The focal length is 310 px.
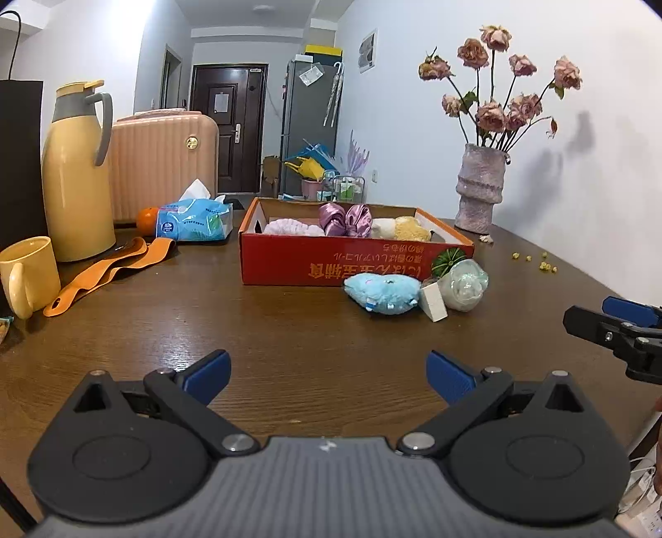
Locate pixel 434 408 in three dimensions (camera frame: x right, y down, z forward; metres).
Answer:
(0.086, 0.109, 0.230)

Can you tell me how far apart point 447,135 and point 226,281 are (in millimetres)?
1243

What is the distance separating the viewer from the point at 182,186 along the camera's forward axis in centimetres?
57.5

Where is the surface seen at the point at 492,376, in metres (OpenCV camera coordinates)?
(0.055, 0.034, 0.091)

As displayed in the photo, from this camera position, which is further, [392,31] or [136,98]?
[136,98]

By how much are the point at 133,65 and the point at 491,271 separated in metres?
3.051

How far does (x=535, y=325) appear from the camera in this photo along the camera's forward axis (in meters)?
0.360

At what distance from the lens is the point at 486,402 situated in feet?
0.246

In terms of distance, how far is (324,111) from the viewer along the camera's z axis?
9.473 feet

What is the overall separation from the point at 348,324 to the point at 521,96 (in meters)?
0.678

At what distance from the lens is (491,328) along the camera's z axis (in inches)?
13.69

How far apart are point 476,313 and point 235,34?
495.4cm

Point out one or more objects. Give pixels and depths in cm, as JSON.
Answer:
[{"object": "bench", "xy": [268, 331], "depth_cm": 31.2}, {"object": "red box", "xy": [356, 265], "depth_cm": 40.4}]

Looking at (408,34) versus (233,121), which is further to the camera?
(233,121)

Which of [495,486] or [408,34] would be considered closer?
[495,486]

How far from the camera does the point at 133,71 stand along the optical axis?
73.25 inches

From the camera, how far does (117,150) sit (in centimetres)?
50.0

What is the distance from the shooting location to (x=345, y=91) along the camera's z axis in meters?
2.662
